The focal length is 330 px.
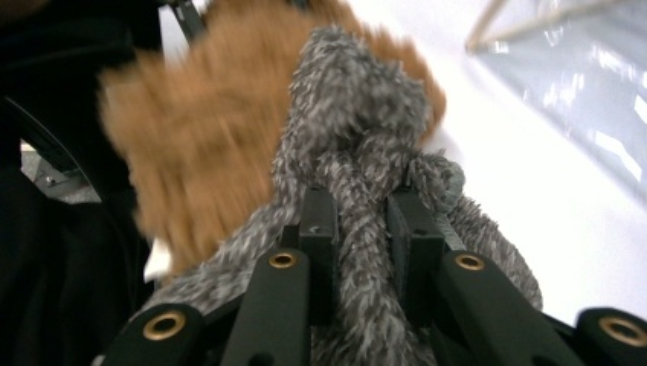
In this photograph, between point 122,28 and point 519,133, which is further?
point 122,28

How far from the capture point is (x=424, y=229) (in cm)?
7.5

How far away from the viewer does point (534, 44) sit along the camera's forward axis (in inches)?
12.68

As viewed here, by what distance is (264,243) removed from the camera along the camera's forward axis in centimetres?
9.3

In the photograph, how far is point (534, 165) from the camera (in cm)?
23.9

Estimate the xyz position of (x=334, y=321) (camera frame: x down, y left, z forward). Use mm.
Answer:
(31, -3, 74)

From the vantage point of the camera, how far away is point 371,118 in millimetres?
101

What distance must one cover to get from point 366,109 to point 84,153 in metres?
0.50

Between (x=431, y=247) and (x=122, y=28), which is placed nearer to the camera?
(x=431, y=247)

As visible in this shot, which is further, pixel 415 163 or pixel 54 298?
pixel 54 298

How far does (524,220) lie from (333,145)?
6.85 inches

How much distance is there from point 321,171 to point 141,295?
0.882 ft

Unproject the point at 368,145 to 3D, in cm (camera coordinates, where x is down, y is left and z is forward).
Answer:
(-1.1, -1.4, 10.1)

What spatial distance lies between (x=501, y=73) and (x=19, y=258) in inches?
16.64

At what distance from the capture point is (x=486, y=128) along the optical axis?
0.27 metres

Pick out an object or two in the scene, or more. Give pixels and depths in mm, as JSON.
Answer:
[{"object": "scarf", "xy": [359, 212], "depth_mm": 88}]

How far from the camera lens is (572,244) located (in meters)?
0.20

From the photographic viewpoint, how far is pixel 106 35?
0.38 metres
